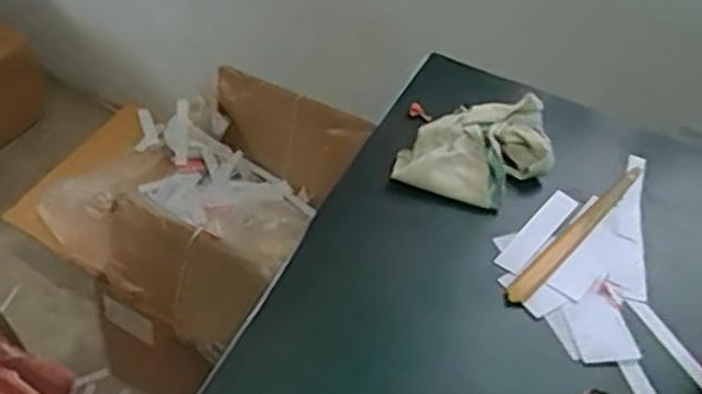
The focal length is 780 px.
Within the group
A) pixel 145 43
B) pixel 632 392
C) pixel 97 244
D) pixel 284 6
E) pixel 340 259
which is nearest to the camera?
pixel 632 392

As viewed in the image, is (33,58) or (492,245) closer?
(492,245)

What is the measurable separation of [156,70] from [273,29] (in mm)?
290

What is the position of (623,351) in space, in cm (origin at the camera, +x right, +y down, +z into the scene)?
(19.8, 11.3, 57.6)

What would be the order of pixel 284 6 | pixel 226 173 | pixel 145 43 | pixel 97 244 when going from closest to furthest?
pixel 97 244 < pixel 226 173 < pixel 284 6 < pixel 145 43

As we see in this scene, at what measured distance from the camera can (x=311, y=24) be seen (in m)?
1.419

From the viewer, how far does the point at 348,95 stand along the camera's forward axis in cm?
141.2

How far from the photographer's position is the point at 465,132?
0.681 meters

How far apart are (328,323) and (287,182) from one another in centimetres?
73.2

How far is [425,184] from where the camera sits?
26.32 inches

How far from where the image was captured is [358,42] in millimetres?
1376

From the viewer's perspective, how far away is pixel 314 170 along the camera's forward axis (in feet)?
4.101

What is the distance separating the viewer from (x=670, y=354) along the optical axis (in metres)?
0.581

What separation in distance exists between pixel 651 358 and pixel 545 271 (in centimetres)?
9.8

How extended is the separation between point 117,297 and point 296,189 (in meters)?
0.338

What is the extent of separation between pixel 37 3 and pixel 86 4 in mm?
113

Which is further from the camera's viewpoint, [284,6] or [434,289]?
[284,6]

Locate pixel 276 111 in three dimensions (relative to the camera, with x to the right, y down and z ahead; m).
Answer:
(-0.117, -0.134, 1.221)

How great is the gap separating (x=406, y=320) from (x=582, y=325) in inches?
5.25

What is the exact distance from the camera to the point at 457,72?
78.2 centimetres

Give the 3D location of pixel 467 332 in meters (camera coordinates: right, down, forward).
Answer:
(0.084, 0.099, 0.571)

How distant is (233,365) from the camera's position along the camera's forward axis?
1.737ft

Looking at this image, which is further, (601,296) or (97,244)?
(97,244)
